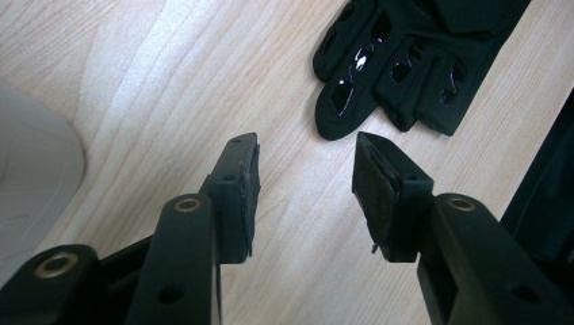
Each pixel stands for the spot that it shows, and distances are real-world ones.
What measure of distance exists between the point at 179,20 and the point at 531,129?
0.24m

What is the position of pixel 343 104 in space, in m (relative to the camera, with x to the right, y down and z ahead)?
(0.031, -0.032, 0.162)

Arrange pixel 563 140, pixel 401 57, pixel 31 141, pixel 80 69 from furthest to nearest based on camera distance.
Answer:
pixel 563 140, pixel 401 57, pixel 80 69, pixel 31 141

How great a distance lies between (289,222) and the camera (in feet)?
0.54

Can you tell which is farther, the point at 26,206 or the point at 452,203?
the point at 26,206

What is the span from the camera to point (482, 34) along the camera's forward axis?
181mm

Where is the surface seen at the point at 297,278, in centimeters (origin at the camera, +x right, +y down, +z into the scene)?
(0.5, 6.4, 16.3)

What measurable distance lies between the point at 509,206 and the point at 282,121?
163mm

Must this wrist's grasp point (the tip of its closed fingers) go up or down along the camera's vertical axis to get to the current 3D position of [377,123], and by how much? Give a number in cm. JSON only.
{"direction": "up", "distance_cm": 2.6}

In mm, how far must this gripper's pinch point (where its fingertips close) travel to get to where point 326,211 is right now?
64

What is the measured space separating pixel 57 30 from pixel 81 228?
100 mm

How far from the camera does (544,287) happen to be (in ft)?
0.17

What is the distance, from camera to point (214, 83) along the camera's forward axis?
16.1cm

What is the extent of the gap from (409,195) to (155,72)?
140mm

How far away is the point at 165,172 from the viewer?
153mm

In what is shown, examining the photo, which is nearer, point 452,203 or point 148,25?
point 452,203

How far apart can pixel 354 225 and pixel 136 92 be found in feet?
0.46

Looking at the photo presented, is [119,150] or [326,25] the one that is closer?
[119,150]

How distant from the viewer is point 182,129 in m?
0.16

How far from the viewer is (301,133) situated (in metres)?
0.17

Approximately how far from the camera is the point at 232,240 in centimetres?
8.3

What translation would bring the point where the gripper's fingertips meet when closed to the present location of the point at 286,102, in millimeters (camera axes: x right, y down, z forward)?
(-10, -36, 57)

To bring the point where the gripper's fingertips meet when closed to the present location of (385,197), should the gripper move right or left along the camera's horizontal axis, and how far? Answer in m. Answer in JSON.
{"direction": "right", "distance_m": 0.018}

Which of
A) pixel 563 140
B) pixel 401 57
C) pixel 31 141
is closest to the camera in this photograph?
pixel 31 141

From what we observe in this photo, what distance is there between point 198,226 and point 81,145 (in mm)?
117

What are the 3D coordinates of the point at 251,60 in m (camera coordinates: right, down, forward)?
(-0.020, -0.058, 0.166)

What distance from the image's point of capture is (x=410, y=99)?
17.1 cm
